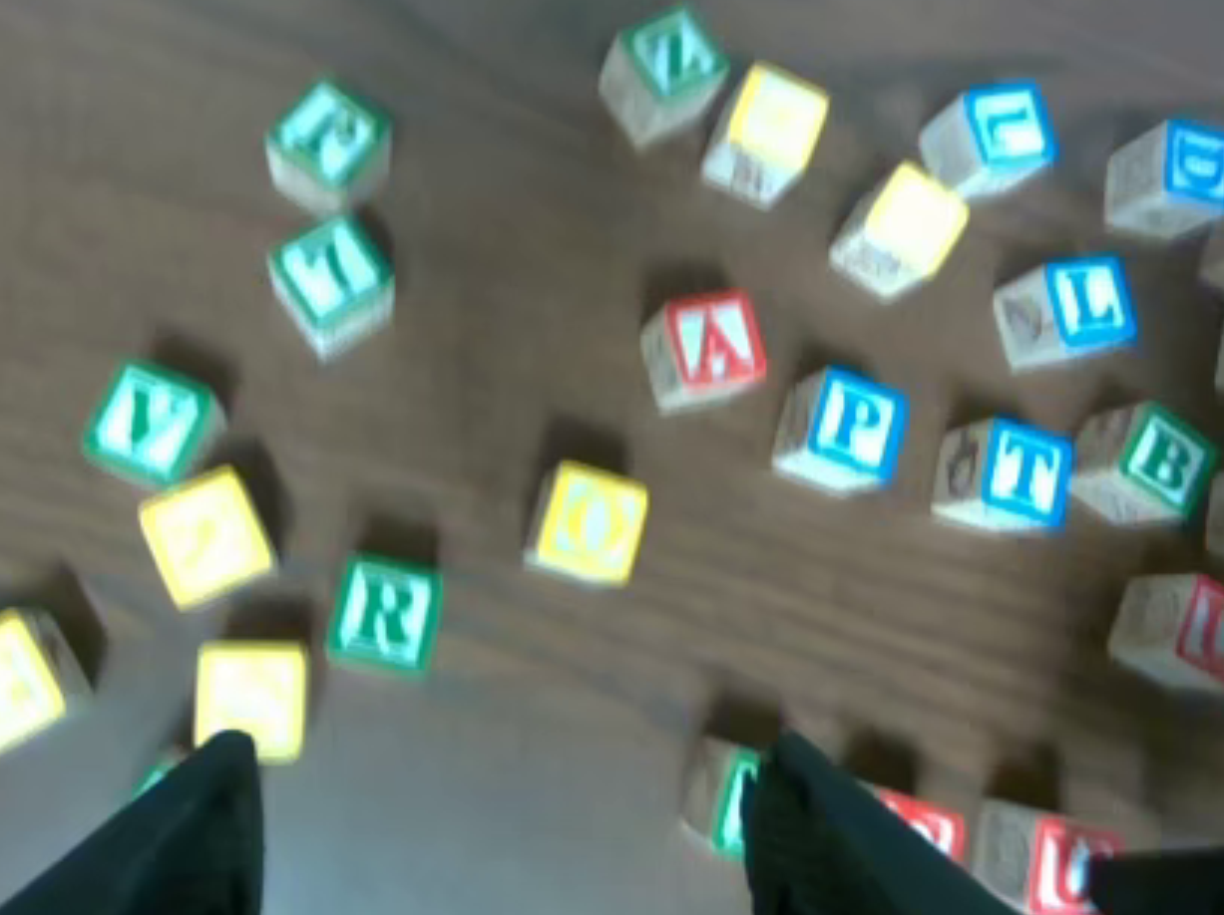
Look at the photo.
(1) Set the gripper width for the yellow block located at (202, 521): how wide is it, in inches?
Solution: 1.2 in
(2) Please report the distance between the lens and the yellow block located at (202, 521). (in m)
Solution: That's 0.284 m.
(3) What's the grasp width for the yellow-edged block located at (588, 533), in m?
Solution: Roughly 0.031 m.
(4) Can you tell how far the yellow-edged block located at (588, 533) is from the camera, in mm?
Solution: Approximately 300 mm.
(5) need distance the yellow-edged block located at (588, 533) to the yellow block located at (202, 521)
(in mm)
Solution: I'd say 115 mm.
